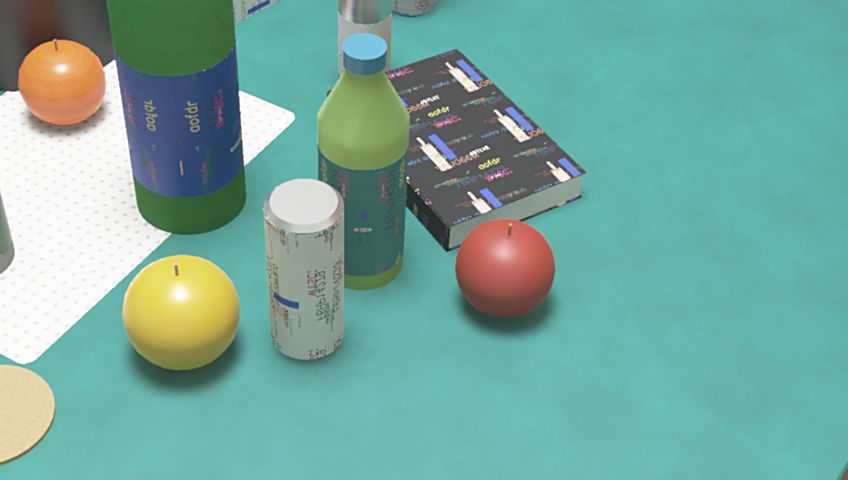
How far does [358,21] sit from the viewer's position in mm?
1096

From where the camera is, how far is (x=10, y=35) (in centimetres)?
109.5

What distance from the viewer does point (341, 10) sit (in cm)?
110.1

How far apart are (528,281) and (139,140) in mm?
307

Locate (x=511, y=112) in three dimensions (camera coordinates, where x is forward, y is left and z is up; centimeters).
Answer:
(110.3, -7.5, 10.9)

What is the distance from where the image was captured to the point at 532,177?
1.043m

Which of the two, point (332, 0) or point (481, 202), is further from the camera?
point (332, 0)

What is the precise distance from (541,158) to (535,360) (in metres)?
0.197

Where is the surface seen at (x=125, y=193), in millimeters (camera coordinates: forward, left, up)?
(1048, 242, 38)

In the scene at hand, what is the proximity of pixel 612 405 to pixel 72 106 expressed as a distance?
1.667ft

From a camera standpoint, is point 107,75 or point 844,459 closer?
point 844,459

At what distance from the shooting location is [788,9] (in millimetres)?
1286

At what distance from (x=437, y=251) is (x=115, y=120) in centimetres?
31.5

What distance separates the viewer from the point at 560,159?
1061 mm

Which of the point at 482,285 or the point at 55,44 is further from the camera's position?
the point at 55,44

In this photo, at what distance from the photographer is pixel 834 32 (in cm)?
126.0

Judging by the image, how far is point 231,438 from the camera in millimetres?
877
